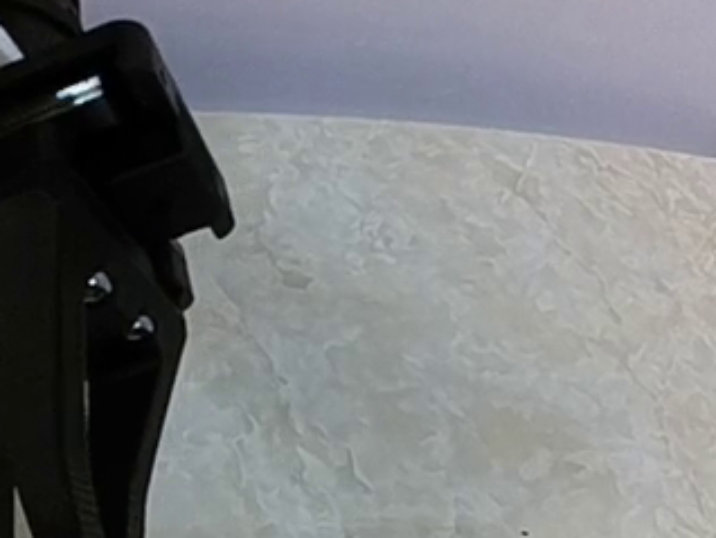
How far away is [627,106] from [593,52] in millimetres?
76

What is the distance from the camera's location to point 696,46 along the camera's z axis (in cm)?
64.2

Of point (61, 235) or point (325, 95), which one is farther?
point (325, 95)

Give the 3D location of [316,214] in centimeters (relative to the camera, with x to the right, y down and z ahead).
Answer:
(-2.9, -3.7, 53.0)

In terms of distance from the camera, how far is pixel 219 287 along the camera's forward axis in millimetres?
474

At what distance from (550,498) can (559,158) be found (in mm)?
313

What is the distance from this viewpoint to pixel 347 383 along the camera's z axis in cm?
43.8

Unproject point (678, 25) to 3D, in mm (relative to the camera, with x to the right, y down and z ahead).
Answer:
(283, -223, 626)

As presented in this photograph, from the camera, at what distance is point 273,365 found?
0.440m

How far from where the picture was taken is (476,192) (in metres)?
0.573

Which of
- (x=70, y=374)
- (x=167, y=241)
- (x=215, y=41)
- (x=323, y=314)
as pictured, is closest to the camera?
(x=70, y=374)

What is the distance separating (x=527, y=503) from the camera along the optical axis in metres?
0.401

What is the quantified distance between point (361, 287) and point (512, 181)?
6.81 inches

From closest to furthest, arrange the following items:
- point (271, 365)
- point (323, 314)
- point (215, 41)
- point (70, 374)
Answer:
point (70, 374) < point (271, 365) < point (323, 314) < point (215, 41)

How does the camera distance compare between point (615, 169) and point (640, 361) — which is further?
point (615, 169)

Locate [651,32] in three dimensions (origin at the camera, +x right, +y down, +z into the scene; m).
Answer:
(0.258, -0.215, 0.632)

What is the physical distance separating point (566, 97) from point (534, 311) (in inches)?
10.75

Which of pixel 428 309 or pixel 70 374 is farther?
pixel 428 309

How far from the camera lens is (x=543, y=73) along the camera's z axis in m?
0.664

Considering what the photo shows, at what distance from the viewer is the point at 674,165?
2.130ft

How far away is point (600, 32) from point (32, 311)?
62.3cm

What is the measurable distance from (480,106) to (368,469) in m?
0.398

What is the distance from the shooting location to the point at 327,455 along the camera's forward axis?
404 mm
